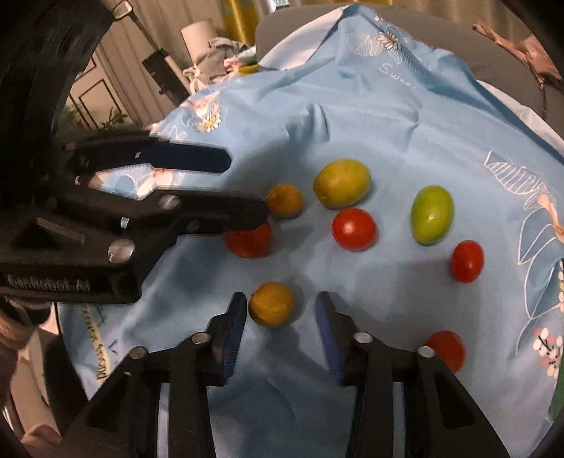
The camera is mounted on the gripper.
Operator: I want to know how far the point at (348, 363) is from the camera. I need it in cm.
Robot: about 6.6 cm
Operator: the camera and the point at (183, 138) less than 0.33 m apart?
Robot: yes
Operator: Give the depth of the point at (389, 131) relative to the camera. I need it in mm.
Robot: about 177 mm
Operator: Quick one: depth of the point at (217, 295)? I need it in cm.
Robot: about 13.8 cm
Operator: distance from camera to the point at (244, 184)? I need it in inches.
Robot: about 6.2 in
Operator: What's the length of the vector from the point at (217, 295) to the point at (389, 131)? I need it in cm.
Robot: about 21.2 cm
